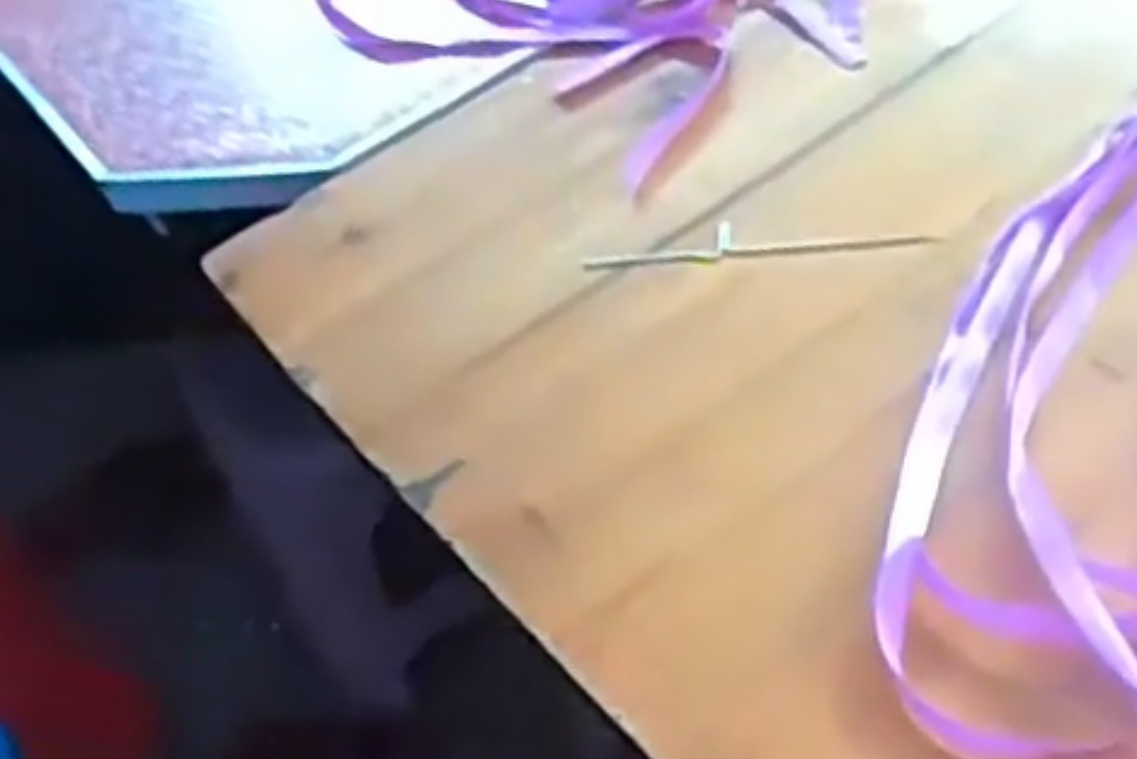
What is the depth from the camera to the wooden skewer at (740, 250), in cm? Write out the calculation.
Edges: (582, 264), (940, 235)
Real size across the line of sight ≈ 12.6 cm
Size in pixels = √((940 - 582)² + (264 - 235)²) = 359 px
Focal length ≈ 1390 px
Depth = focal length × real size / size in pixels = 1390 × 12.6 / 359 = 48.8 cm
